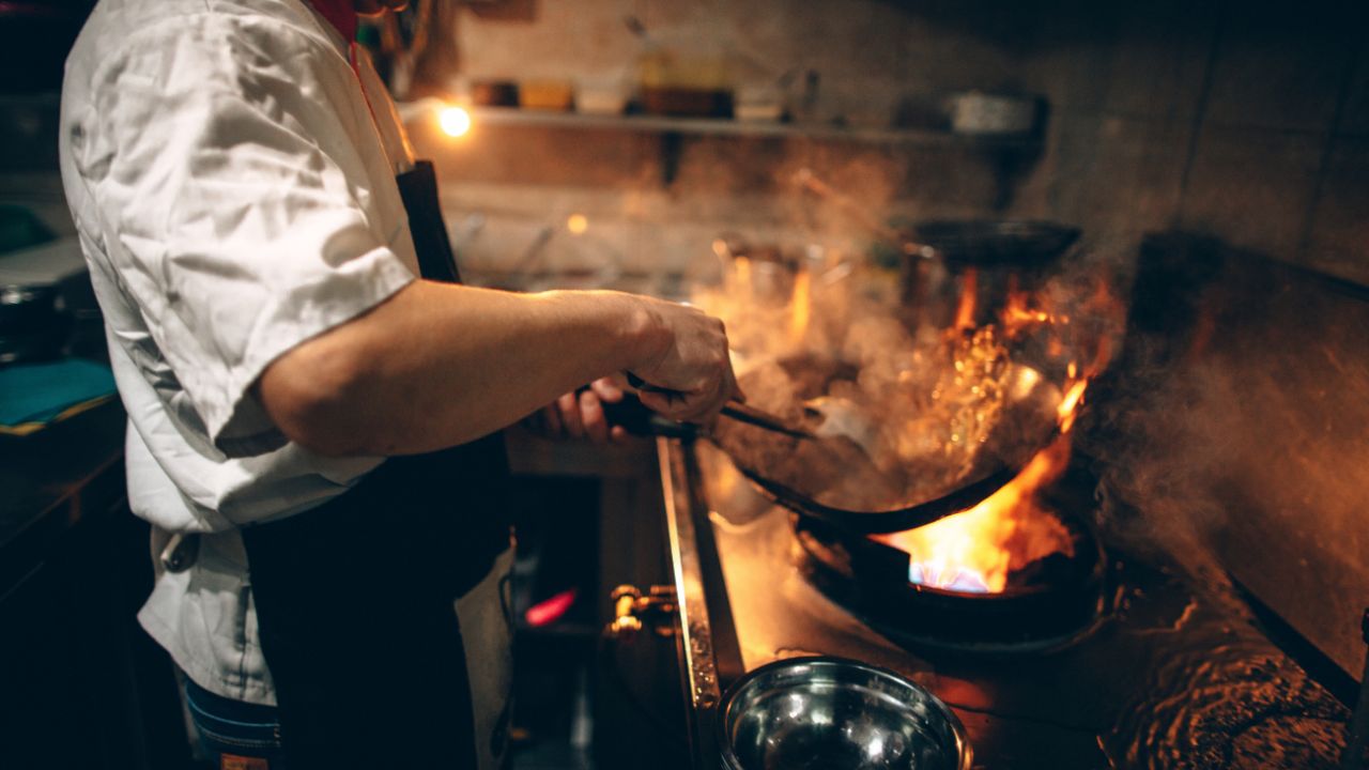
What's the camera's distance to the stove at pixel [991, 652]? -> Somewhere near 96.5 centimeters.
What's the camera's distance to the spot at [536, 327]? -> Somewhere near 68.5 centimeters.
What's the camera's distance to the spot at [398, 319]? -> Somewhere near 61.2 centimeters.
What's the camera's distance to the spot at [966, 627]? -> Somewhere near 95.7 centimeters.
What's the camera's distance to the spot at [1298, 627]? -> Somewhere near 98.4 centimeters.
